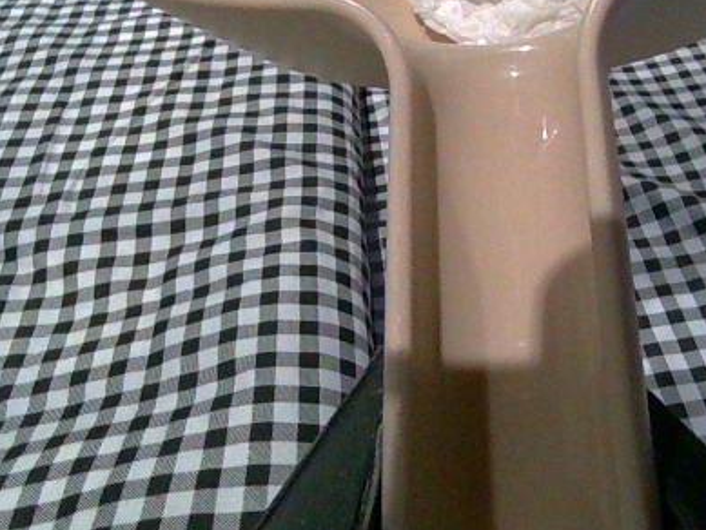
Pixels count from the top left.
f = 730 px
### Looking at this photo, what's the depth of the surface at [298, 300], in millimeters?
approx. 394 mm

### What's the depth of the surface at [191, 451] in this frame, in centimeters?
approx. 34.2 cm

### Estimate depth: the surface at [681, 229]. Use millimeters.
approx. 466 mm

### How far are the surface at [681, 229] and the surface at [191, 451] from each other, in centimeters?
approx. 33.6 cm

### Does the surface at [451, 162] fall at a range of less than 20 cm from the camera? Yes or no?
yes

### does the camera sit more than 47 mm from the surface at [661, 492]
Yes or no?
yes

